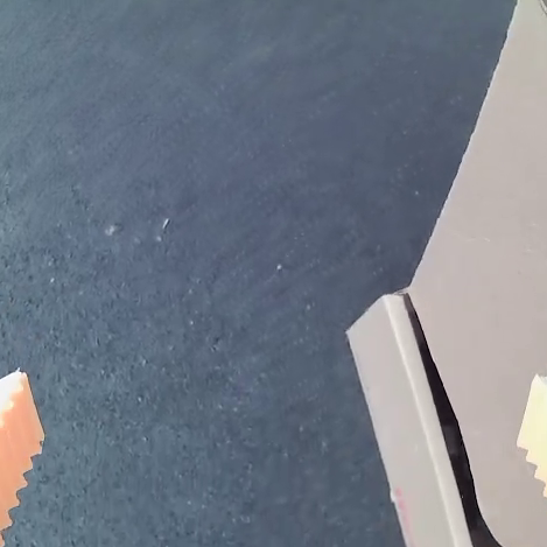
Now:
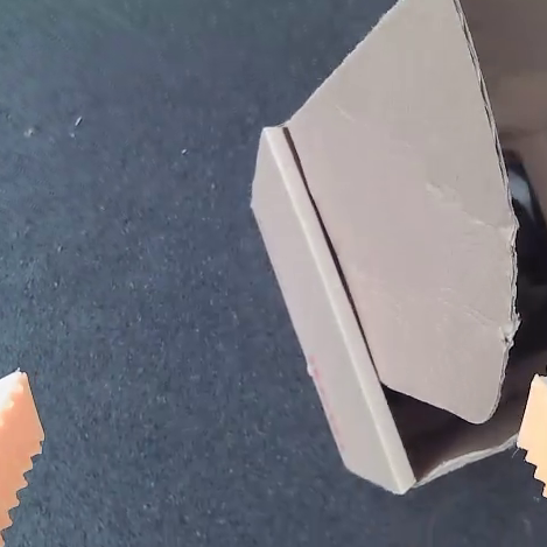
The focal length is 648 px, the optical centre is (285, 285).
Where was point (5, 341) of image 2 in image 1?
[84, 450]
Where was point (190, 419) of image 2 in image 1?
[273, 539]
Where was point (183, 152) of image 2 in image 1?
[278, 267]
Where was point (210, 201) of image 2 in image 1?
[305, 323]
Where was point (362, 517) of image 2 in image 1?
out of view
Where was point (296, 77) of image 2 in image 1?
[398, 189]
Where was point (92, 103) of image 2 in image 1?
[180, 202]
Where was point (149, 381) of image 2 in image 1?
[234, 502]
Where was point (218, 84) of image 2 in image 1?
[317, 192]
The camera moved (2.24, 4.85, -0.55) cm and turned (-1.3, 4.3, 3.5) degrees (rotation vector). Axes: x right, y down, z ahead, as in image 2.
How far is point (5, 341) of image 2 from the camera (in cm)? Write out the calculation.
Match in image 1: (84, 450)
Lens distortion: too large to triangulate
Depth by eye ≈ 26.8 cm
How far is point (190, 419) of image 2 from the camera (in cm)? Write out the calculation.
Match in image 1: (273, 539)
Lens distortion: too large to triangulate
Depth by eye ≈ 27.1 cm
